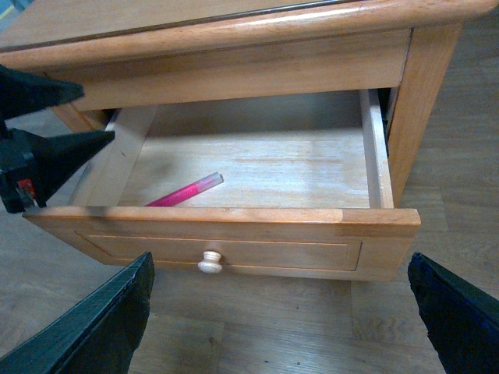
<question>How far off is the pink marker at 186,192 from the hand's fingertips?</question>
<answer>32 cm</answer>
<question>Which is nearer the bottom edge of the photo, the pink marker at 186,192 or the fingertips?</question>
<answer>the fingertips</answer>
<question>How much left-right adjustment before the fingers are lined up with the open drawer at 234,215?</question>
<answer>left 2 cm</answer>
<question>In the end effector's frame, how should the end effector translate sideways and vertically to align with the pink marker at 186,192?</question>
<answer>left 9 cm and down 14 cm</answer>
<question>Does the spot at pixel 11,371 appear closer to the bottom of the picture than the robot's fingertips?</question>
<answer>yes</answer>
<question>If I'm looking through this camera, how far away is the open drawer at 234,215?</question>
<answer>26 cm</answer>
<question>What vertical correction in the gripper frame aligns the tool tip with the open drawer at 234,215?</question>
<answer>down 8 cm</answer>
